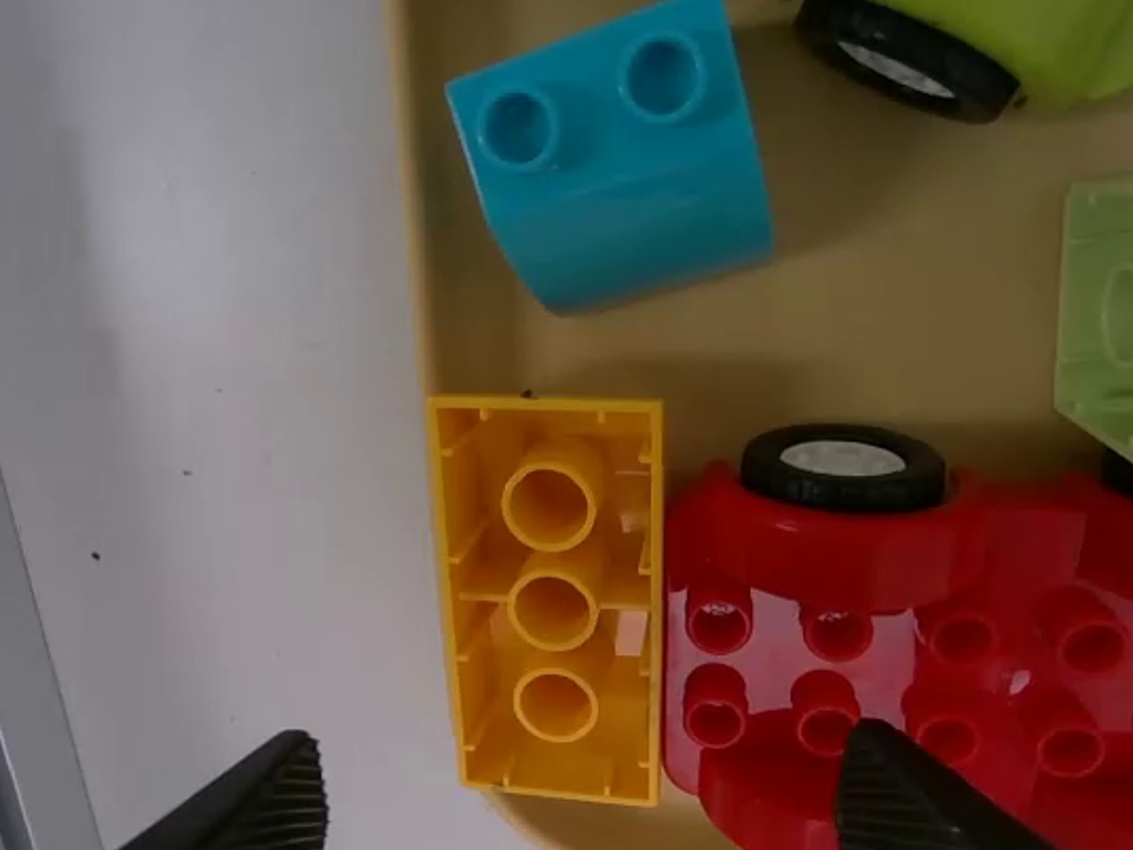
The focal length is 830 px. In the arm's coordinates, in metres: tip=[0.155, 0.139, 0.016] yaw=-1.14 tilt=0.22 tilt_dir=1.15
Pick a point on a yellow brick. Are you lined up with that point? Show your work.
Yellow brick: at (556, 667)
Where the gripper would land: (613, 636)
Error right in the picture ≈ -0.008 m
Error up in the picture ≈ -0.003 m
Picture right, in the arm's axes = (cos(yaw), sin(yaw)) = (cos(-1.14), sin(-1.14)) = (0.418, -0.909)
Picture up, in the arm's axes = (-sin(yaw), cos(yaw)) = (0.909, 0.418)
Move = error right · picture right + error up · picture up = -0.008 · (0.418, -0.909) + (-0.003) · (0.909, 0.418) = (-0.006, 0.006) m
New position = tip + move = (0.155, 0.139) + (-0.006, 0.006) = (0.149, 0.145) m
Distance to move = √((-0.006)² + 0.006²) = 0.008 m
Lined up (within 0.02 m)? 0.008 < 0.02, so yes
